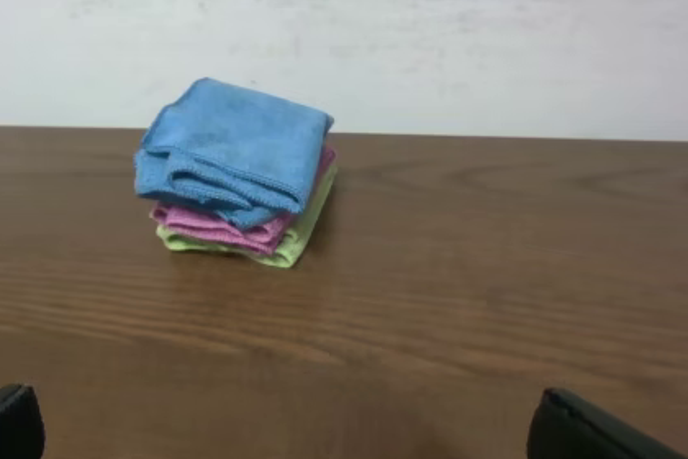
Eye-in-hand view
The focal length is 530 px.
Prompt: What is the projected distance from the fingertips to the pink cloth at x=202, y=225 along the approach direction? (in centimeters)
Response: ~28.5 centimeters

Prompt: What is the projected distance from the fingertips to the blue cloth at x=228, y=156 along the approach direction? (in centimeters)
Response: ~29.0 centimeters

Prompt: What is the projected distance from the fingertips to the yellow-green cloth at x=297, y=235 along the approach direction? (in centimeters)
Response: ~29.6 centimeters

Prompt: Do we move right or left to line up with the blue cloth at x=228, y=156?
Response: Left

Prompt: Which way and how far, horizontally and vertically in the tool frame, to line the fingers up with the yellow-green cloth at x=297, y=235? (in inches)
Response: Right: 0.5 inches, then down: 4.6 inches

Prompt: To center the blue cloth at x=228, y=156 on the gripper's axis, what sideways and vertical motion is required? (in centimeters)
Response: Left: 3.8 centimeters, then down: 5.0 centimeters

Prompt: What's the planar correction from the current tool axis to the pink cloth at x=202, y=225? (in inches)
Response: Left: 2.3 inches, then down: 4.0 inches

